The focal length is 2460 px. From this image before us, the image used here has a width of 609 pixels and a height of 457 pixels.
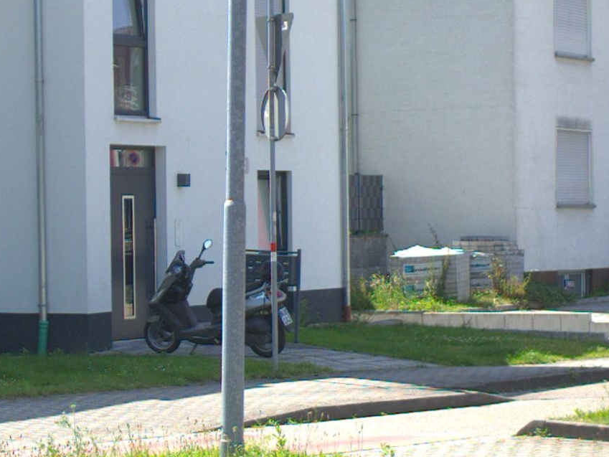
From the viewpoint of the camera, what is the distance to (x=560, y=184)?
45.7 metres

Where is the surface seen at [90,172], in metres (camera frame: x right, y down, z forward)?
(-2.57, -0.67, 29.43)

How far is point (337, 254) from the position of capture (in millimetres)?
37808

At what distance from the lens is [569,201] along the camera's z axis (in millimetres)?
46025

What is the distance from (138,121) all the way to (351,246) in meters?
8.87

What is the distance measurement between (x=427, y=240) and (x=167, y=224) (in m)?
15.4

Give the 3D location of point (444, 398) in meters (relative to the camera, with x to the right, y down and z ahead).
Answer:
(1.39, 1.68, 24.53)

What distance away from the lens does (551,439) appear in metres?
19.2

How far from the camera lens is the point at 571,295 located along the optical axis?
44311 millimetres

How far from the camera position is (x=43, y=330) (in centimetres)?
2981

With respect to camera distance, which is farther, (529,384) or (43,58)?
(43,58)

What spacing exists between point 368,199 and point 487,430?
17845 millimetres

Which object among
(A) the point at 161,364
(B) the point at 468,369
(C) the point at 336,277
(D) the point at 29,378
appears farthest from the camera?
(C) the point at 336,277

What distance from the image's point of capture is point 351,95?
38312mm

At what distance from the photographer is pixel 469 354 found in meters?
30.4

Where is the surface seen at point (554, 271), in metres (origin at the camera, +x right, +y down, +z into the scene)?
(4.53, 0.77, 44.87)

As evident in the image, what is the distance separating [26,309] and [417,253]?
1373 cm

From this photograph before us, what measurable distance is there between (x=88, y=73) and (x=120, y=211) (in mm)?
1701

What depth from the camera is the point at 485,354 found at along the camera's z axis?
30.5m

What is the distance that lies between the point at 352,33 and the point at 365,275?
12.3 feet

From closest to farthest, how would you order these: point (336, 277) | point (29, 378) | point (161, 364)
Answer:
point (29, 378) → point (161, 364) → point (336, 277)

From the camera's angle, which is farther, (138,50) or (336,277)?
(336,277)

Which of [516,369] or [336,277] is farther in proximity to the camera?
[336,277]
